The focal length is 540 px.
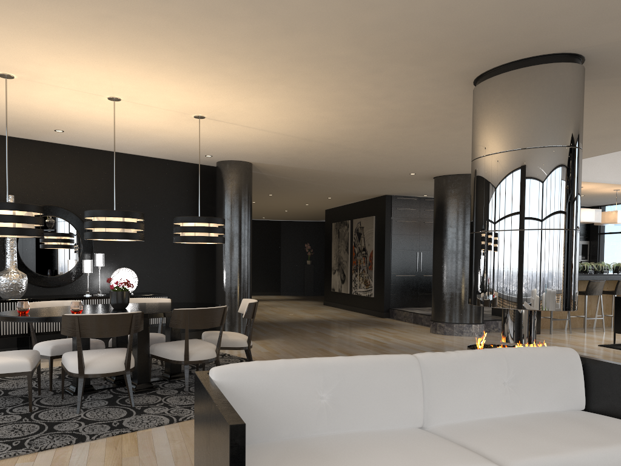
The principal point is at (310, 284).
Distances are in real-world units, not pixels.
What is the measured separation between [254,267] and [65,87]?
48.0ft

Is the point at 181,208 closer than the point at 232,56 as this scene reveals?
No

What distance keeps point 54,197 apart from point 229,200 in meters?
2.37

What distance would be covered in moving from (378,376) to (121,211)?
3323 mm

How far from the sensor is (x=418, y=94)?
4.78 metres

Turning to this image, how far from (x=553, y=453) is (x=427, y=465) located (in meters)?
0.52

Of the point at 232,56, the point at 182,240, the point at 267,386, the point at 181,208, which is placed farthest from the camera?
the point at 181,208

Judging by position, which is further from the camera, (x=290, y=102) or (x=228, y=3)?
(x=290, y=102)

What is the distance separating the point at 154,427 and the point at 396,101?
139 inches

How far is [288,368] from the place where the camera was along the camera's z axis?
90.1 inches

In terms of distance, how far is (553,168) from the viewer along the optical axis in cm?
385

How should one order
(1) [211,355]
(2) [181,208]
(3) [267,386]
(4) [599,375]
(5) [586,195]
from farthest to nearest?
(5) [586,195], (2) [181,208], (1) [211,355], (4) [599,375], (3) [267,386]

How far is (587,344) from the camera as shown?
27.1 feet

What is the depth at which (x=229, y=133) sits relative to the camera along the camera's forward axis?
20.8ft

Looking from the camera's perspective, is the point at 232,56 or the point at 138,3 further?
the point at 232,56

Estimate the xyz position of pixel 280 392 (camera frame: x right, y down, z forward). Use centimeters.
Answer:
(-13, 45, 223)

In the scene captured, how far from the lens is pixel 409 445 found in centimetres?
214

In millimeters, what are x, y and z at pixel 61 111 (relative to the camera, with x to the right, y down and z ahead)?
(-2534, -1760, 5449)

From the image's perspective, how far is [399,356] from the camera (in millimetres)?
2499

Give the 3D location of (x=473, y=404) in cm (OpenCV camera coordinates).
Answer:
(77, 57, 254)

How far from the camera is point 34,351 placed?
4.64 metres

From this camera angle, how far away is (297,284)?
19.7m

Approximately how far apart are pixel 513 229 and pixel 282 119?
281 centimetres
